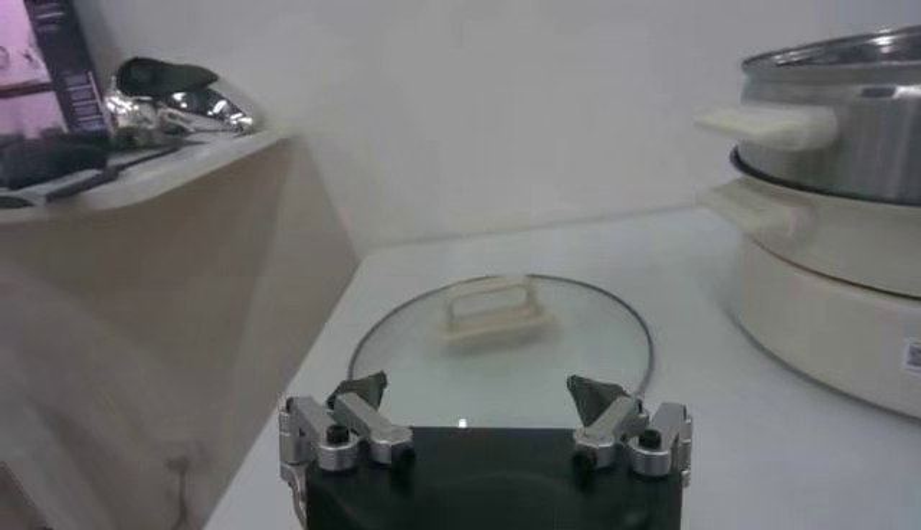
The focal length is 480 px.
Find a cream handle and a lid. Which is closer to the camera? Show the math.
Cream handle: at (787, 127), depth: about 27.8 cm
Lid: at (478, 349), depth: about 45.1 cm
Depths: 27.8 < 45.1
Closer: cream handle
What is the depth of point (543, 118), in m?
0.65
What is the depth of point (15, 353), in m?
0.87
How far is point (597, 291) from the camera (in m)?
0.51
